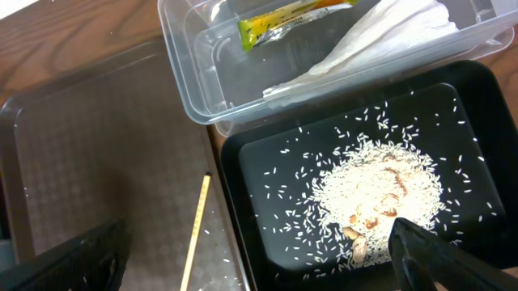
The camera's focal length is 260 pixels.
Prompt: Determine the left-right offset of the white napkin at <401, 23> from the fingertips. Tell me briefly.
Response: Looks like 15 centimeters to the right.

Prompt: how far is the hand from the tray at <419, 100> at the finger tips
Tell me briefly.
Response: Approximately 27 centimeters.

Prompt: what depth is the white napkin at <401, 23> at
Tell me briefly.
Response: Looks like 27 centimeters.

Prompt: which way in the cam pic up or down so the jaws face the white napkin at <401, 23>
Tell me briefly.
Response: That's a move up.

